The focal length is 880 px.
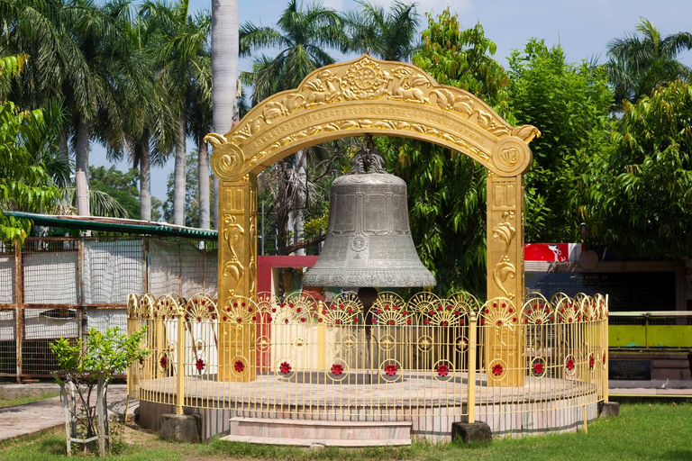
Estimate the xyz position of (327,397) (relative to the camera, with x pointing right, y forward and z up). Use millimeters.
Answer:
(-199, 9438, -1798)

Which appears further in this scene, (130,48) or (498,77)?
(130,48)

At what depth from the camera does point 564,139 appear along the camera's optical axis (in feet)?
63.2

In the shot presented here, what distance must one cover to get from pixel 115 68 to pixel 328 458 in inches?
853

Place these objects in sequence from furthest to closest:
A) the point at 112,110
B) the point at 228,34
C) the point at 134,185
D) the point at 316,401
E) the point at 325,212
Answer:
1. the point at 134,185
2. the point at 325,212
3. the point at 112,110
4. the point at 228,34
5. the point at 316,401

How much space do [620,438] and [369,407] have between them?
2719 millimetres

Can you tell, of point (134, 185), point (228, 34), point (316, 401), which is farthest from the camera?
point (134, 185)

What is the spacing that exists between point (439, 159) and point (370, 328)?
22.2ft

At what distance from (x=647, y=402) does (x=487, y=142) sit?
481cm

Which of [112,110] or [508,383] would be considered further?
[112,110]

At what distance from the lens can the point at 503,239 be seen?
10.3 m

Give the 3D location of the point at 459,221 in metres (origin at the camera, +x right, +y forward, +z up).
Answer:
(2.07, 15.91, 0.17)

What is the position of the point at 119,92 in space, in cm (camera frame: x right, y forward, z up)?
(-715, 2767, 436)

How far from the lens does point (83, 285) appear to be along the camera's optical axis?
1398 centimetres

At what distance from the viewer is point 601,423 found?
10266mm

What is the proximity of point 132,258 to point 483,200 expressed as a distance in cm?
622

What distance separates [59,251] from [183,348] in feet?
18.1

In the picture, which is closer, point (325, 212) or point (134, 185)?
point (325, 212)

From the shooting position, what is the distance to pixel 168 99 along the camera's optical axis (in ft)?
101

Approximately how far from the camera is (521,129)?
10.2m

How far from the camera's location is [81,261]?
1400cm

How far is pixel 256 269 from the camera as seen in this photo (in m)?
11.1

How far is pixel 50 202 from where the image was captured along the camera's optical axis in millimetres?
10445
